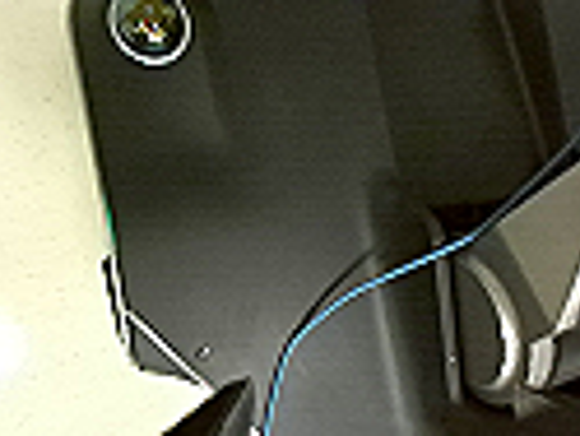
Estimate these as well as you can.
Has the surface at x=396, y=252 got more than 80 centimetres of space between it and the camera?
No
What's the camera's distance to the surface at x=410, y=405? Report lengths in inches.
12.9 inches
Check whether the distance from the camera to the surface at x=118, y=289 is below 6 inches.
No
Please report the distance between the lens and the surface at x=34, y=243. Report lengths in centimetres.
56.7 centimetres
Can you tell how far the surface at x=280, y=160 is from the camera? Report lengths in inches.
13.3 inches
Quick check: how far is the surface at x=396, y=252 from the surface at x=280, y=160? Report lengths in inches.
4.6 inches
